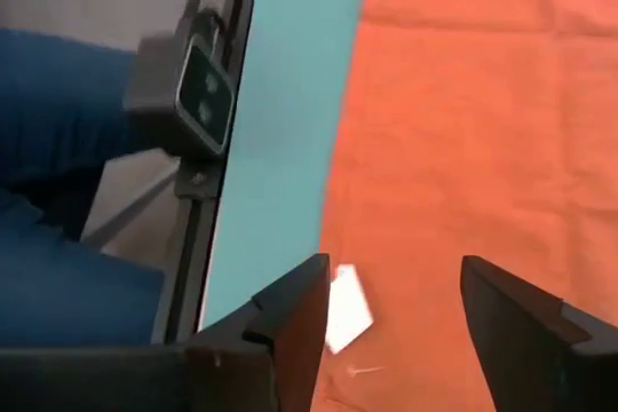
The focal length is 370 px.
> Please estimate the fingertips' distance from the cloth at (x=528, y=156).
around 12.4 cm
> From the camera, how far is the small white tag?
around 17.0 cm
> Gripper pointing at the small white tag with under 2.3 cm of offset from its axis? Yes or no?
no
